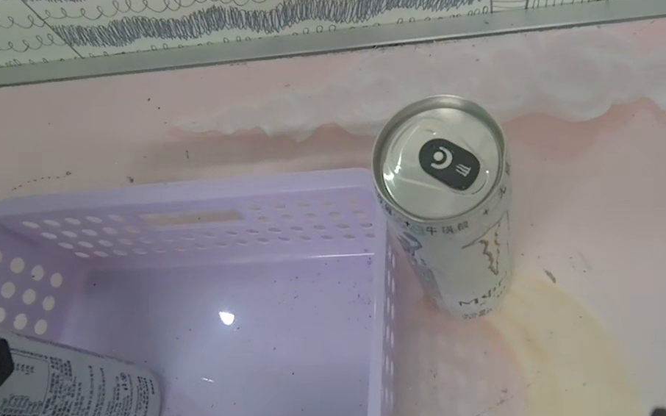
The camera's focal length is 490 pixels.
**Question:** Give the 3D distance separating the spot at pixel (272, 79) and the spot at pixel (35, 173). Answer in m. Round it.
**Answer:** 0.21 m.

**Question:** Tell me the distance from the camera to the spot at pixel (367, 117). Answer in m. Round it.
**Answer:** 0.39 m.

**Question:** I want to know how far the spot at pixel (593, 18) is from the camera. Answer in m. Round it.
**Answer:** 0.38 m.

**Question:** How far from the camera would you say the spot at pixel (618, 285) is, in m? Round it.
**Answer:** 0.28 m.

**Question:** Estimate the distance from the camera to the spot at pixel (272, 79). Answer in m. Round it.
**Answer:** 0.43 m.

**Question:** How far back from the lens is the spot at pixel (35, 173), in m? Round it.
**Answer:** 0.47 m.

